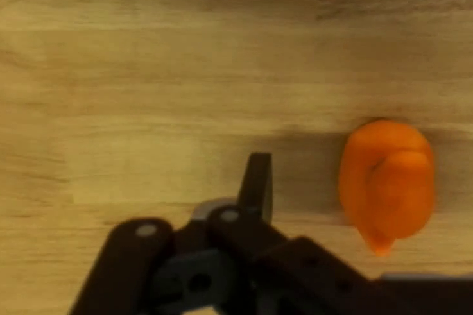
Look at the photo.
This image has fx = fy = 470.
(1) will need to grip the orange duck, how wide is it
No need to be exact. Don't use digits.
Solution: Four centimetres
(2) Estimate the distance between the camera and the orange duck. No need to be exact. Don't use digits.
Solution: Seventeen centimetres
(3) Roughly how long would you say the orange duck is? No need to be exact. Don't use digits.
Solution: Five centimetres
